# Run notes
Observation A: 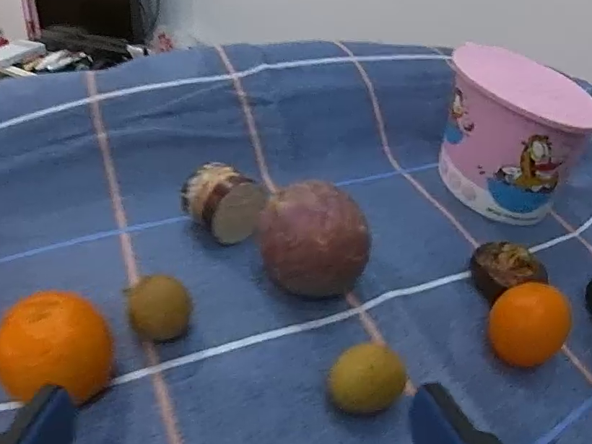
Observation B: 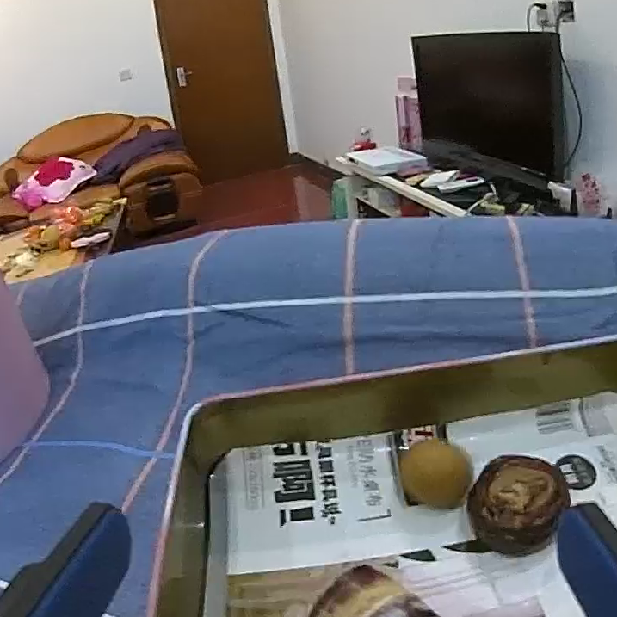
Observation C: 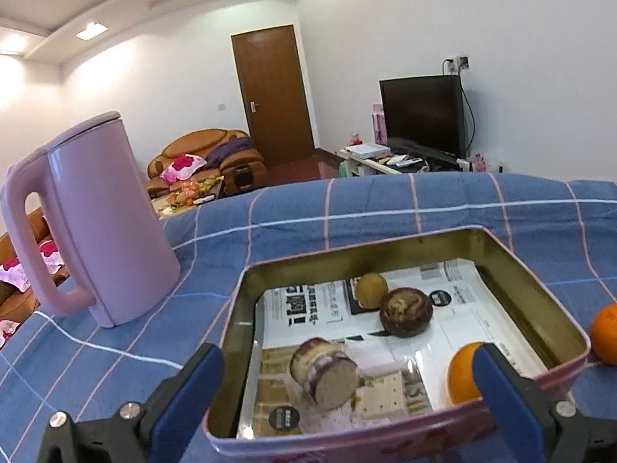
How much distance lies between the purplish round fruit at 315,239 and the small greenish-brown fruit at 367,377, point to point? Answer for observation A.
distance from the purplish round fruit at 315,239 to the small greenish-brown fruit at 367,377 is roughly 2.2 inches
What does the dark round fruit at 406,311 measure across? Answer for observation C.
The real width of the dark round fruit at 406,311 is roughly 1.5 inches.
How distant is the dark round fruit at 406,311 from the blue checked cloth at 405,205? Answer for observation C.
distance from the blue checked cloth at 405,205 to the dark round fruit at 406,311 is roughly 5.1 inches
